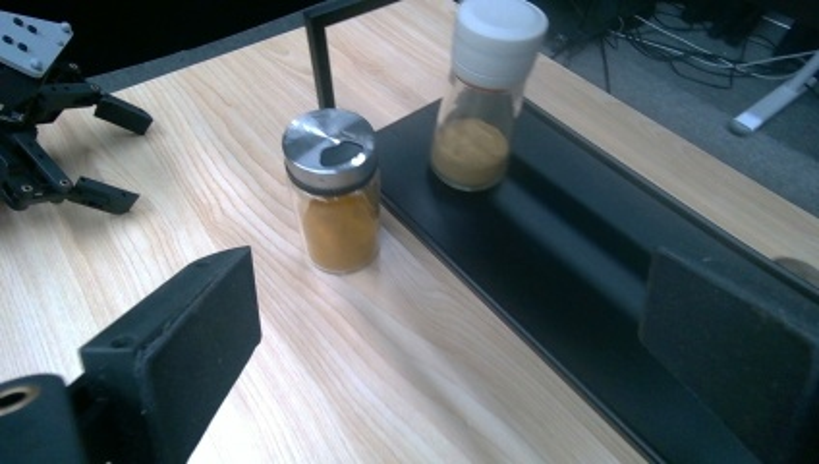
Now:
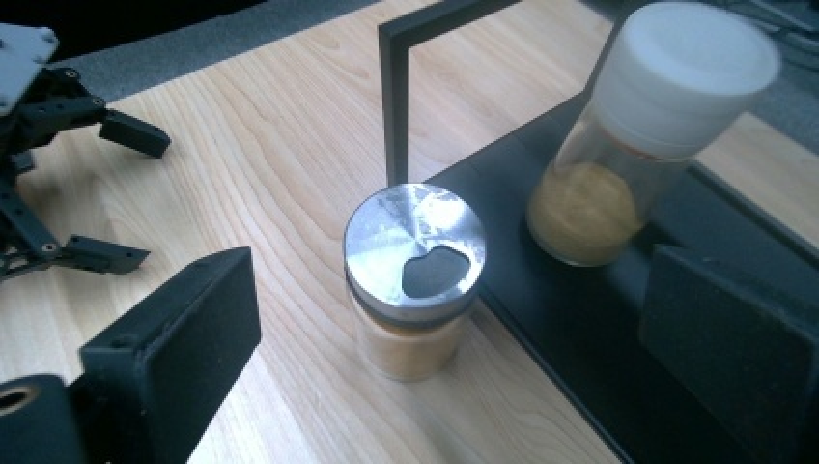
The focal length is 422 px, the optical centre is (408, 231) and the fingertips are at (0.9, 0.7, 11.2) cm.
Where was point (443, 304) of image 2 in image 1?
[346, 171]
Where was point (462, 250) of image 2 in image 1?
[359, 142]
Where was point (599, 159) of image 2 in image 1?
[466, 105]
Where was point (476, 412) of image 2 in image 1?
[394, 293]
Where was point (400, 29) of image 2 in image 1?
[318, 14]
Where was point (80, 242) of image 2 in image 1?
[86, 182]
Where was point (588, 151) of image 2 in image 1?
[458, 100]
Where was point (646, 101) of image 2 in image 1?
[477, 52]
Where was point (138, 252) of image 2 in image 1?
[129, 194]
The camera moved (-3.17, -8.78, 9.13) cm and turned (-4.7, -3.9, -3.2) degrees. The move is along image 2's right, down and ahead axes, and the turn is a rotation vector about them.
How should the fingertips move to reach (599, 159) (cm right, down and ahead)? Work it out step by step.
Match in image 1: (466, 105)
Lens distortion: small
Corrected for the turn = (466, 105) rotated by (4.7, 3.9, 3.2) degrees = (506, 69)
Disparity in x = 506 - 599 = -93 px
Pixels from centre = 506 - 408 = 98 px
Depth = (focal length × move right - pixels from centre × move ahead) / disparity = (422 × (-3.17) - 98 × 9.13) / (-93) = (-1337.74 - 894.74) / (-93) = -2232.48 / (-93) = 24.0 cm
Right of the camera = (x - centre x) × depth / focal length = (599 - 408) × 24.0 / 422 = 10.9 cm
Down from the camera = (y - centre y) × depth / focal length = (159 - 231) × 24.0 / 422 = -4.1 cm
From the fingertips = (right, down, depth) - fingertips = (10.9, -4.1, 24.0) - (0.9, 0.7, 11.2) = (10.0, -4.8, 12.8) cm
Between the fingers? no
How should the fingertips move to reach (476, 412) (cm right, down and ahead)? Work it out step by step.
Match in image 1: (394, 293)
Lens distortion: small
Corrected for the turn = (394, 293) rotated by (4.7, 3.9, 3.2) degrees = (420, 258)
Disparity in y = 258 - 412 = -154 px
Pixels from centre = 258 - 231 = 27 px
Depth = (focal length × move down - pixels from centre × move ahead) / disparity = (422 × (-8.78) - 27 × 9.13) / (-154) = (-3705.16 - 246.51) / (-154) = -3951.67 / (-154) = 25.7 cm
Right of the camera = (x - centre x) × depth / focal length = (476 - 408) × 25.7 / 422 = 4.1 cm
Down from the camera = (y - centre y) × depth / focal length = (412 - 231) × 25.7 / 422 = 11.0 cm
From the fingertips = (right, down, depth) - fingertips = (4.1, 11.0, 25.7) - (0.9, 0.7, 11.2) = (3.2, 10.3, 14.5) cm
Between the fingers? no
